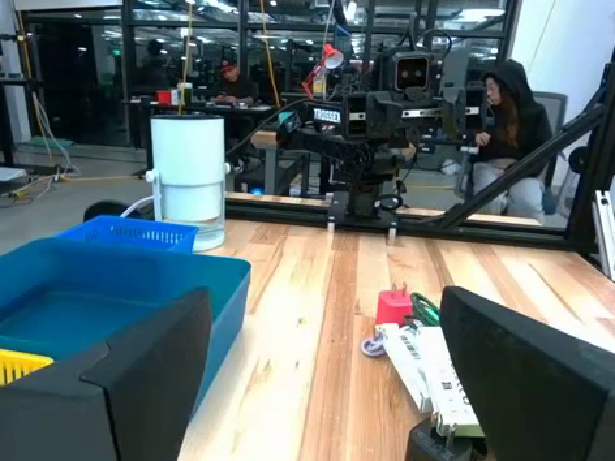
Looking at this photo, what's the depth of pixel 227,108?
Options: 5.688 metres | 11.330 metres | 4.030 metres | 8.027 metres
4.030 metres
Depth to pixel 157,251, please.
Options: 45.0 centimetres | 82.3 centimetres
45.0 centimetres
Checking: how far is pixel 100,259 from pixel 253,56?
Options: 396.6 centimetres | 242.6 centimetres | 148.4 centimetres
396.6 centimetres
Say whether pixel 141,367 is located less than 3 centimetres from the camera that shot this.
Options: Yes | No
No
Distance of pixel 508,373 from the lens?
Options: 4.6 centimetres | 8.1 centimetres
8.1 centimetres
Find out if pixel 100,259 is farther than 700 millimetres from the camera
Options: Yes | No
No
